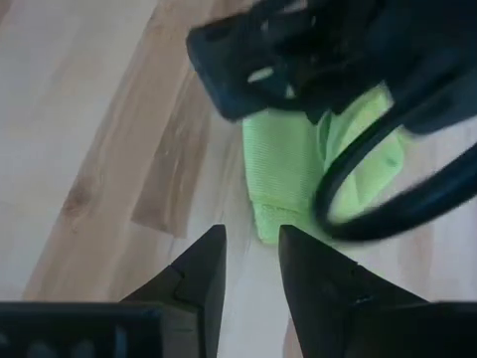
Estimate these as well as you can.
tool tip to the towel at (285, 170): 6 in
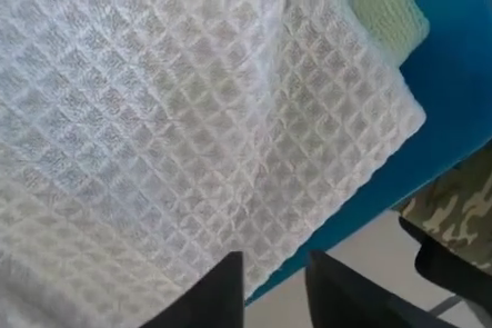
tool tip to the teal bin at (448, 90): 4 in
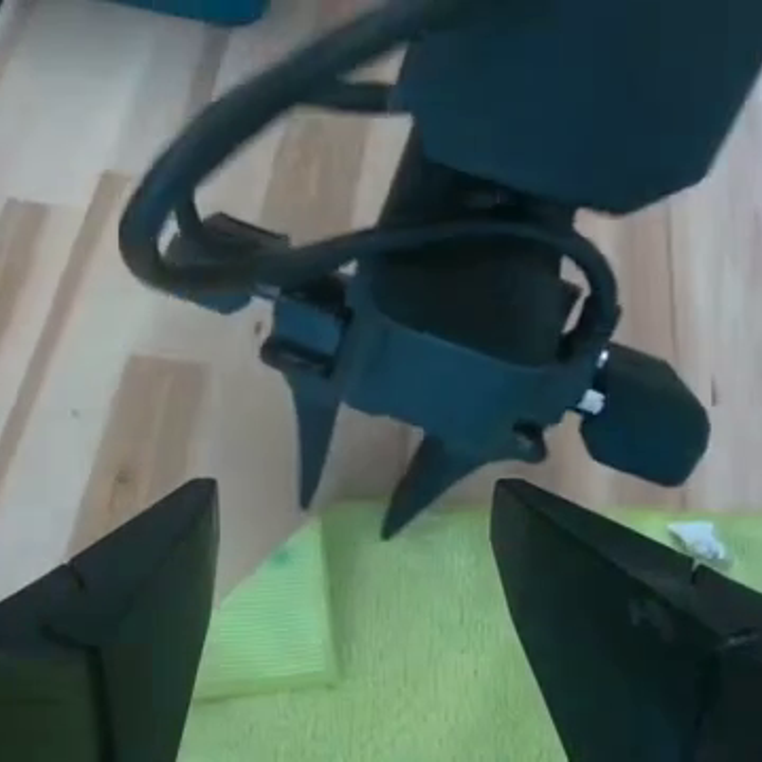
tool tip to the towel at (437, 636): 7 in
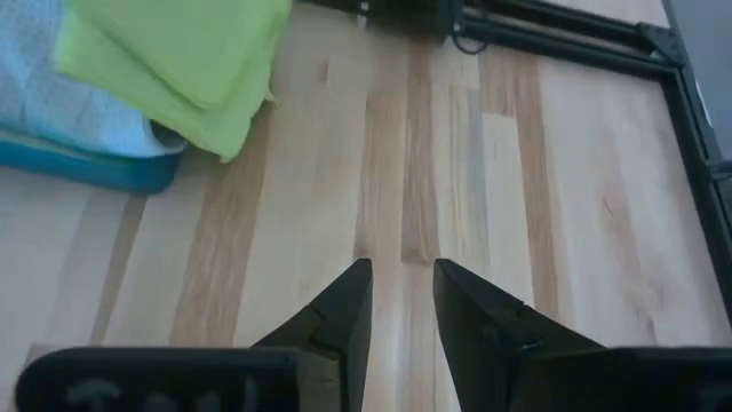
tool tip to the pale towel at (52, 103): 11 in
